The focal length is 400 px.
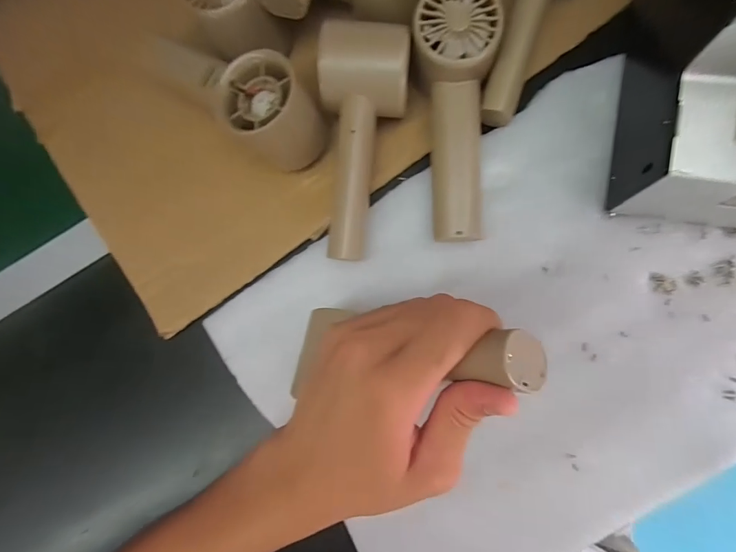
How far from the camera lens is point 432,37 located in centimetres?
24.9

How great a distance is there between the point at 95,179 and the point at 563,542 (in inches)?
16.80

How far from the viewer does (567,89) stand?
0.283 m

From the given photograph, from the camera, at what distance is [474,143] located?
0.271 m

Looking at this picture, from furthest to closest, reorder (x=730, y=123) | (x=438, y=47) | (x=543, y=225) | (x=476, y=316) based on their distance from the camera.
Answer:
(x=543, y=225)
(x=438, y=47)
(x=730, y=123)
(x=476, y=316)

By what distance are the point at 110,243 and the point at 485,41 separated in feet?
1.012

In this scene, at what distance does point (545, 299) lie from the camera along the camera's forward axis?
273 millimetres

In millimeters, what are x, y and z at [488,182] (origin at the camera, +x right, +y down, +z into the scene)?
(88, -67, 286)

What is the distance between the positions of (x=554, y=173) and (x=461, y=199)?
0.071 metres

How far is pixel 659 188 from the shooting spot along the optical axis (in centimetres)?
25.7

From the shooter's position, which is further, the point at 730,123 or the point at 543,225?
the point at 543,225

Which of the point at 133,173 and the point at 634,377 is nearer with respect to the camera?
the point at 634,377

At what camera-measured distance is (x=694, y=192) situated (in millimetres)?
254

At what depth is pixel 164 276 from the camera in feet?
1.060

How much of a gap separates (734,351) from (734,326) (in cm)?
1.7

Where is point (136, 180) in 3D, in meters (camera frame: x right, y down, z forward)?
(-0.176, -0.073, 0.323)

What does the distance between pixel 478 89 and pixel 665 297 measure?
18.9cm

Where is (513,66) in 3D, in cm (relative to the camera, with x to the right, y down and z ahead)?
(9.9, -14.0, 26.7)

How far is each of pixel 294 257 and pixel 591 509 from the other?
27.1 cm

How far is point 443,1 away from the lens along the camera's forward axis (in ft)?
0.811

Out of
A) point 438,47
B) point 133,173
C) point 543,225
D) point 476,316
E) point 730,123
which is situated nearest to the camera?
point 476,316

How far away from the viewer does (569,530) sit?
0.252m

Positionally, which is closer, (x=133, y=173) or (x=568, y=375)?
(x=568, y=375)
